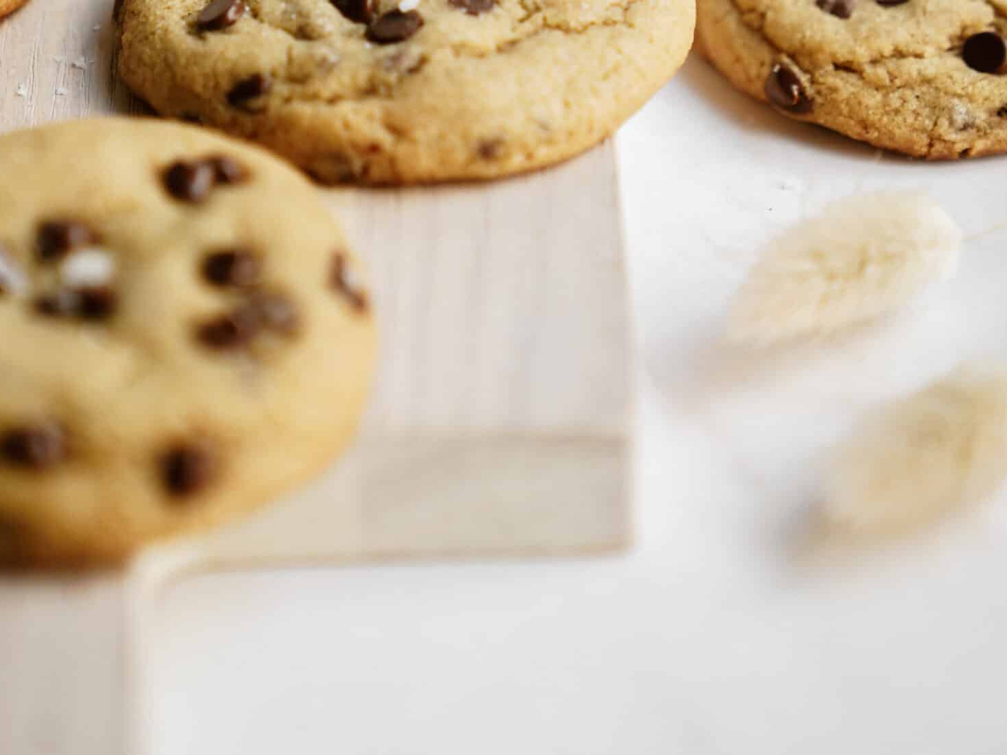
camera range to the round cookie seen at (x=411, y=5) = 36.5cm
